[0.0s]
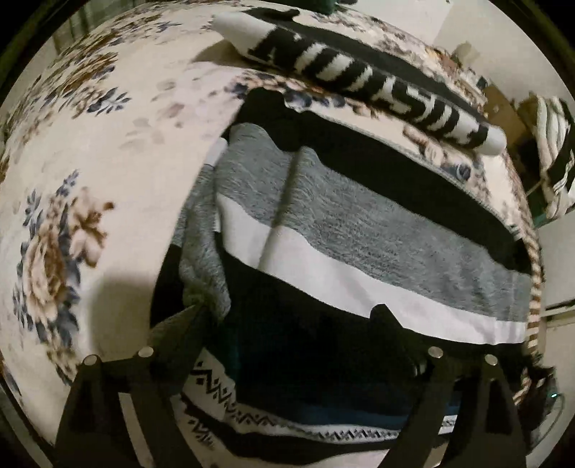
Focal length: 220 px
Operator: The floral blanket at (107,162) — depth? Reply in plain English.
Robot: Close to 16.1 centimeters.
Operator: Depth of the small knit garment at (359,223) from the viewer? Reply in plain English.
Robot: Looks like 16.5 centimeters.
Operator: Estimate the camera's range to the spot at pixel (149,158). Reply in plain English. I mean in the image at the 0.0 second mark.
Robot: It's 17.1 centimeters away.
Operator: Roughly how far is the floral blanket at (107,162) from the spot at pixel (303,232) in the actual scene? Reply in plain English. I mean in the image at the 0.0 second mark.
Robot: roughly 21.1 centimeters
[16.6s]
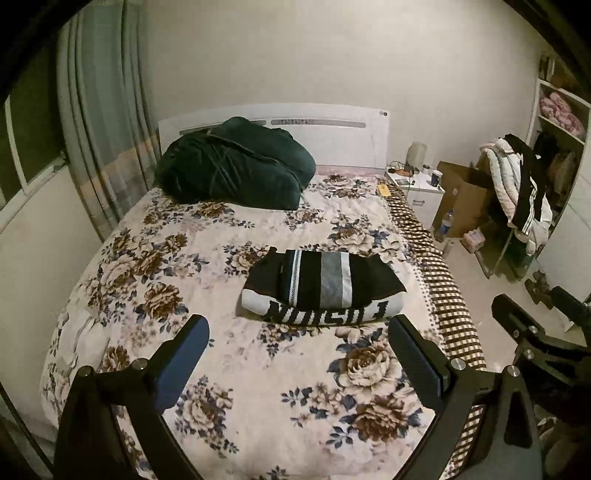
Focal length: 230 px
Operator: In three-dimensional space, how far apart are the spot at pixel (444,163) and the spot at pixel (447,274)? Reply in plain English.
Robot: My estimate is 154.3 centimeters.
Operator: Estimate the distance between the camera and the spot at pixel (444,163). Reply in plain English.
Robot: 191.5 centimeters.
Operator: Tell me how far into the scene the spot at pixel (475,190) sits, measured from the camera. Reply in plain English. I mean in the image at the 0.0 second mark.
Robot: I'd estimate 25.5 centimeters.
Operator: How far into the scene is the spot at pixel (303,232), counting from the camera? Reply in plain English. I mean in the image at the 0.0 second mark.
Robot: I'd estimate 15.0 centimeters.
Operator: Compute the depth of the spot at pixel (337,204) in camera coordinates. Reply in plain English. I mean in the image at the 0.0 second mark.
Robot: Maybe 16.7 centimeters.
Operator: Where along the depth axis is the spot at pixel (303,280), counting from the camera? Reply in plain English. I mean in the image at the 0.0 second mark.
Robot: That's 14.1 centimeters.
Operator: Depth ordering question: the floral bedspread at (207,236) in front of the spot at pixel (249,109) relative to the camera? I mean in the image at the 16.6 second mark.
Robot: Yes
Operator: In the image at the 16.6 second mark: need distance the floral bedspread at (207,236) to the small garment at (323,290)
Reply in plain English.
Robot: The distance is about 64.2 centimeters.
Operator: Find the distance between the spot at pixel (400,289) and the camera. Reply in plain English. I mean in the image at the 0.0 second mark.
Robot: That's 15.4 centimeters.
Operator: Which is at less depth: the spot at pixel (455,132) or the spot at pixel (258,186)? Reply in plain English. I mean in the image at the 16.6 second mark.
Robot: The spot at pixel (258,186) sits closer.
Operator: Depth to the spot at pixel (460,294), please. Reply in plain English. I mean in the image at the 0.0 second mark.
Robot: Approximately 16.2 centimeters.
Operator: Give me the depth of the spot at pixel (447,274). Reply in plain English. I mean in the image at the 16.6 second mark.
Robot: It's about 105.2 centimeters away.
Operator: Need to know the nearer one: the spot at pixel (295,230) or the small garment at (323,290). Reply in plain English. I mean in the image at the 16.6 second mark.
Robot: The nearer one is the small garment at (323,290).
